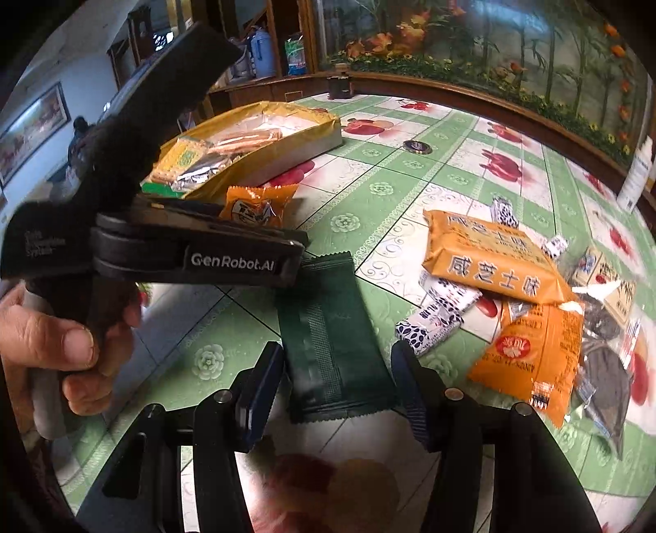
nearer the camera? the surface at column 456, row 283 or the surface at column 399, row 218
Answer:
The surface at column 456, row 283.
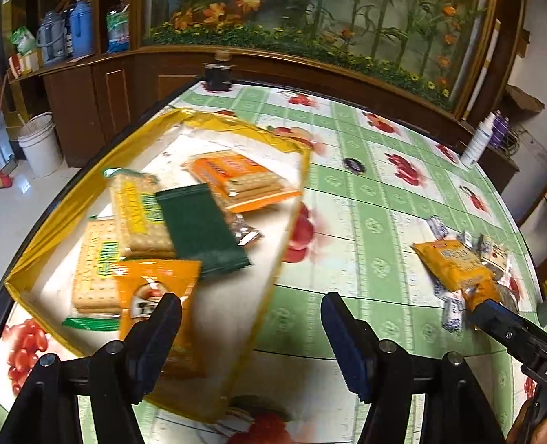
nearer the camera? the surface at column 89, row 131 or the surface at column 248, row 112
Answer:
The surface at column 248, row 112.
